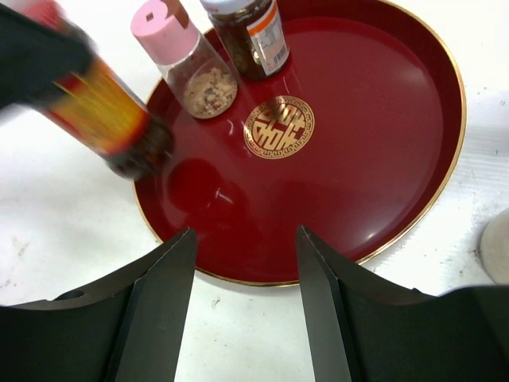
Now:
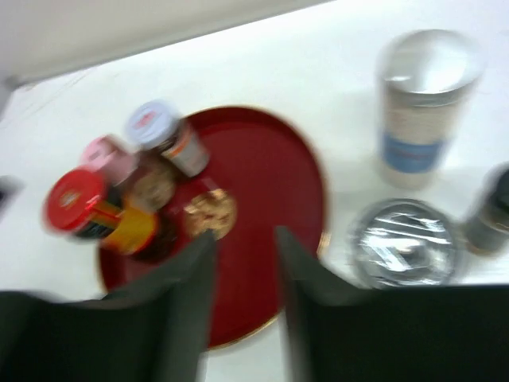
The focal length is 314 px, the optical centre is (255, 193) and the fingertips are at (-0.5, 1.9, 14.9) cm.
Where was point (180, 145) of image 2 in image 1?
[263, 19]
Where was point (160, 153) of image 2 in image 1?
[235, 28]
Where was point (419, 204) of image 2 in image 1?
out of view
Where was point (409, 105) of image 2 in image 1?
out of view
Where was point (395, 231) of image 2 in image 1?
out of view
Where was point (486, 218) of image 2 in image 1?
out of view
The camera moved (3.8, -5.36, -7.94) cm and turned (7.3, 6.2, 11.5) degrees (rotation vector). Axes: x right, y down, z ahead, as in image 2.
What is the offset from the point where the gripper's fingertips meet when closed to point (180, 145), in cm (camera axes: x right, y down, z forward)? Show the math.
Same point in image 1: (263, 19)
Lens distortion: small
Without the rotation = (263, 19) rotated by (-7.3, -6.2, -11.5) degrees = (200, 72)
Disparity in y = 72 − 145 = -73 px
Pixels from centre = 72 − 193 = -121 px
Depth = (focal length × move down − pixels from centre × move ahead) ÷ disparity = (314 × (-5.36) − (-121) × (-7.94)) ÷ (-73) = (-1683.04 − 960.74) ÷ (-73) = -2643.78 ÷ (-73) = 36.2 cm
Right of the camera ≈ -8.8 cm
Down from the camera ≈ -5.6 cm
From the fingertips = (right, down, depth) − fingertips = (-8.8, -5.6, 36.2) − (-0.5, 1.9, 14.9) = (-8.3, -7.5, 21.3) cm
Between the fingers? no
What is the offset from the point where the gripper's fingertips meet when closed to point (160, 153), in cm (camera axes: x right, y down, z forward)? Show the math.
Same point in image 1: (235, 28)
Lens distortion: small
Without the rotation = (235, 28) rotated by (-7.3, -6.2, -11.5) degrees = (175, 84)
Disparity in y = 84 − 153 = -69 px
Pixels from centre = 84 − 193 = -109 px
Depth = (focal length × move down − pixels from centre × move ahead) ÷ disparity = (314 × (-5.36) − (-109) × (-7.94)) ÷ (-69) = (-1683.04 − 865.46) ÷ (-69) = -2548.5 ÷ (-69) = 36.9 cm
Right of the camera ≈ -11.3 cm
Down from the camera ≈ -4.7 cm
From the fingertips = (right, down, depth) − fingertips = (-11.3, -4.7, 36.9) − (-0.5, 1.9, 14.9) = (-10.8, -6.6, 22.0) cm
Between the fingers? no
